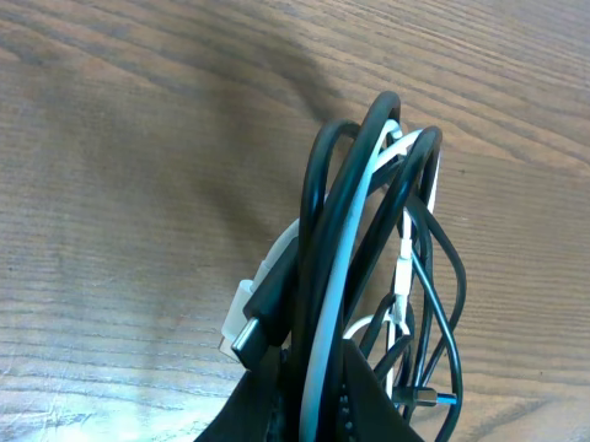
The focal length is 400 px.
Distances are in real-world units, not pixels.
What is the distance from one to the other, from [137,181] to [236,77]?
0.090 metres

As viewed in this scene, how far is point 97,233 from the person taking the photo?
0.220 m

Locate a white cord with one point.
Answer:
[331, 289]

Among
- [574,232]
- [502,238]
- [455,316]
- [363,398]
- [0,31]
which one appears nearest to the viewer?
[363,398]

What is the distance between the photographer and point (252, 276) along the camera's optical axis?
0.240 meters

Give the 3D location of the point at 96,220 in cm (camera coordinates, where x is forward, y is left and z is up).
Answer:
(22.1, 10.8, 0.0)

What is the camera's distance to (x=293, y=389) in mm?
79

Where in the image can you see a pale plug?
(247, 325)

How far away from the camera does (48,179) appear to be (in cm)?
21.8

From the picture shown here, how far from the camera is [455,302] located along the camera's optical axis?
0.275 metres

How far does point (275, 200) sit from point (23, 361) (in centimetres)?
15.6

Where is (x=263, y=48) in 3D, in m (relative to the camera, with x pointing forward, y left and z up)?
(0.263, 0.020, 0.114)

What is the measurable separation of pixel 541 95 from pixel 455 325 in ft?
0.695

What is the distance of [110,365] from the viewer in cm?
21.3

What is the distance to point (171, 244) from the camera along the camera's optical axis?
0.754 feet

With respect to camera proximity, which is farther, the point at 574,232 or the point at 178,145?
the point at 574,232

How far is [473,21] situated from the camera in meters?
0.318

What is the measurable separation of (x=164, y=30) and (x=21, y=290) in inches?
6.63

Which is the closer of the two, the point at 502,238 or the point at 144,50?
the point at 144,50
